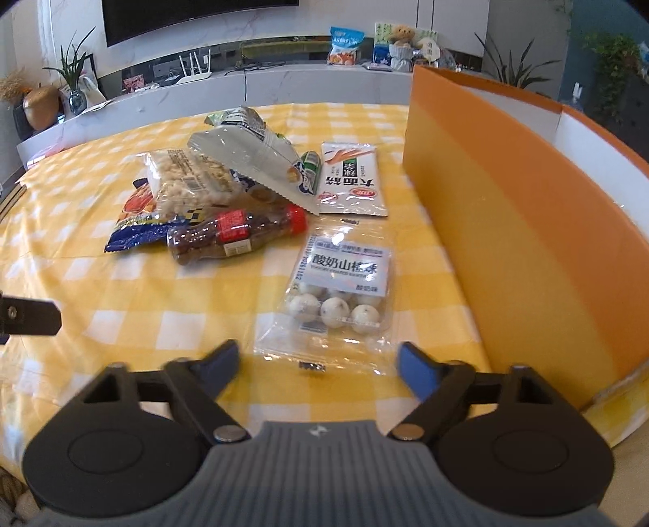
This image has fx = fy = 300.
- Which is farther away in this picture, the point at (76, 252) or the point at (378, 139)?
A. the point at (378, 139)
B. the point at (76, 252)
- A
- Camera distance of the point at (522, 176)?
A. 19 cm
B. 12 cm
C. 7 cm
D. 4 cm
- B
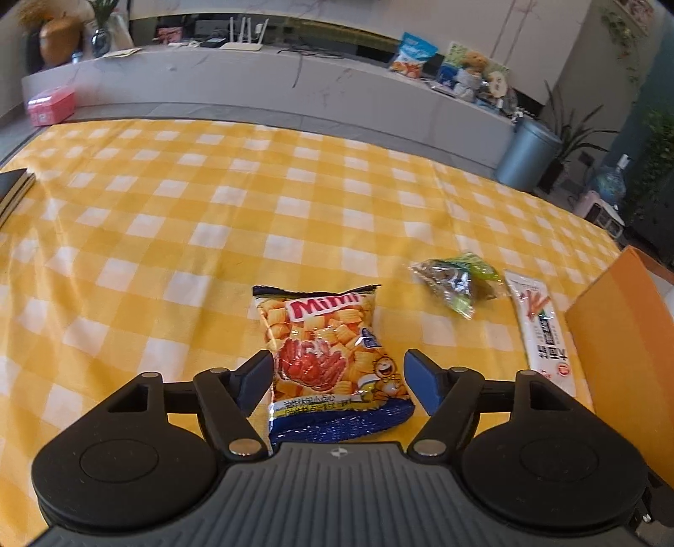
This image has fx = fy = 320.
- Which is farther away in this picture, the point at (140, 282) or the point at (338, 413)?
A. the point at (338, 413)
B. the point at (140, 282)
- B
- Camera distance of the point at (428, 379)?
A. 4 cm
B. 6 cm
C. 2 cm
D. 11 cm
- D
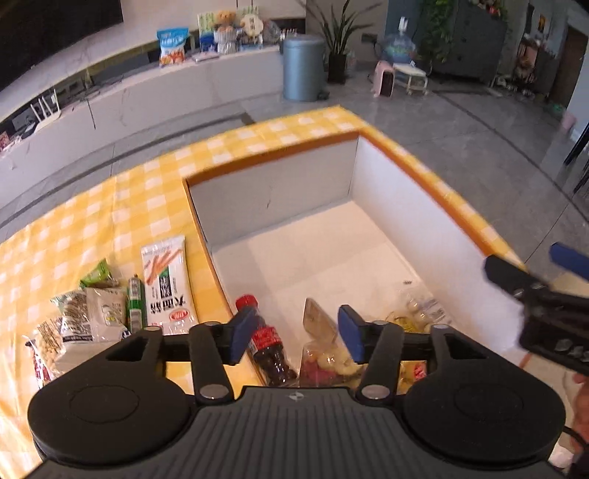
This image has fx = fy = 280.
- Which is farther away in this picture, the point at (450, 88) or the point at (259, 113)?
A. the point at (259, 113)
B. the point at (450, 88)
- B
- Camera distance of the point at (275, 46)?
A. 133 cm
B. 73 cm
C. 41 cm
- A
